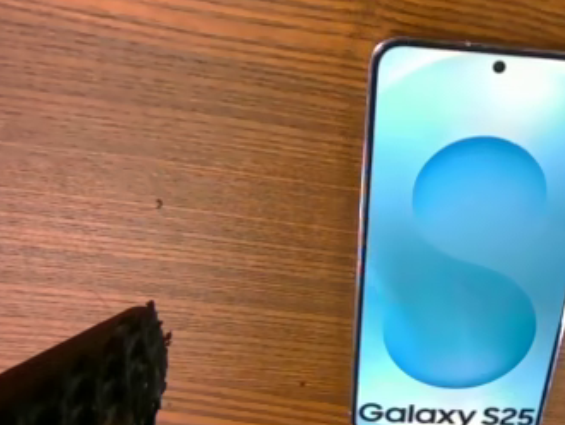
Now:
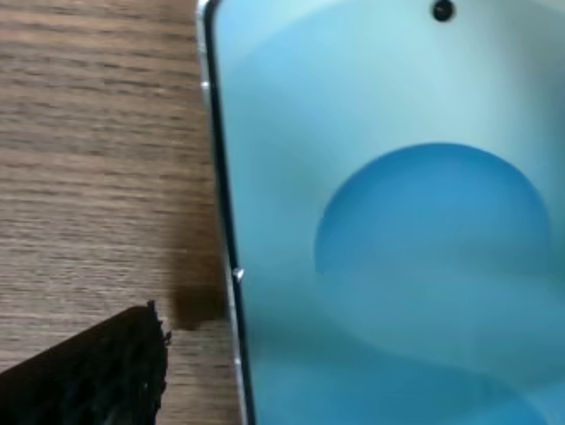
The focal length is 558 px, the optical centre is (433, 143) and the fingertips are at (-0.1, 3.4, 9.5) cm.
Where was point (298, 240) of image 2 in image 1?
[406, 184]
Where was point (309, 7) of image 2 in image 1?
[429, 61]
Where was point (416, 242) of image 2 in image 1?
[470, 190]
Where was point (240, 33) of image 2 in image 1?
[393, 71]
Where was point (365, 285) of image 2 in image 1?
[438, 212]
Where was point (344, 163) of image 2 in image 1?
[437, 143]
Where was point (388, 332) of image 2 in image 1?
[447, 242]
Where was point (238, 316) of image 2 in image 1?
[365, 224]
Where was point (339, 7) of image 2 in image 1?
[445, 62]
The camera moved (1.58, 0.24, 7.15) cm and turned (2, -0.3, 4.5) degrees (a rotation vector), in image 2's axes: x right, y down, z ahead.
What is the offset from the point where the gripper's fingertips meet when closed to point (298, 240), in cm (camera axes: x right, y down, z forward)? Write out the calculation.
Match in image 1: (406, 184)
Lens distortion: small
Corrected for the turn = (406, 184) rotated by (-2, 0.3, -4.5) degrees = (413, 205)
Parallax in x = 413 - 298 = 115 px
Pixels from centre = 413 - 433 = -20 px
Depth = (focal length * move right - pixels from centre * move ahead) / parallax = (558 * 1.58 - (-20) * 7.15) / 115 = (881.64 - (-143)) / 115 = 1024.64 / 115 = 8.9 cm
Right of the camera = (x - centre x) * depth / focal length = (298 - 433) * 8.9 / 558 = -2.2 cm
Down from the camera = (y - centre y) * depth / focal length = (240 - 143) * 8.9 / 558 = 1.5 cm
From the fingertips = (right, down, depth) - fingertips = (-2.2, 1.5, 8.9) - (-0.1, 3.4, 9.5) = (-2.1, -1.9, -0.6) cm
Between the fingers? no
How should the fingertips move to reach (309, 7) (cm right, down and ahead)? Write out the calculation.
Match in image 1: (429, 61)
Lens distortion: small
Corrected for the turn = (429, 61) rotated by (-2, 0.3, -4.5) degrees = (426, 81)
Parallax in x = 426 - 309 = 117 px
Pixels from centre = 426 - 433 = -7 px
Depth = (focal length * move right - pixels from centre * move ahead) / parallax = (558 * 1.58 - (-7) * 7.15) / 117 = (881.64 - (-50.05)) / 117 = 931.69 / 117 = 8.0 cm
Right of the camera = (x - centre x) * depth / focal length = (309 - 433) * 8.0 / 558 = -1.8 cm
Down from the camera = (y - centre y) * depth / focal length = (7 - 143) * 8.0 / 558 = -1.9 cm
From the fingertips = (right, down, depth) - fingertips = (-1.8, -1.9, 8.0) - (-0.1, 3.4, 9.5) = (-1.7, -5.3, -1.5) cm
Between the fingers? no
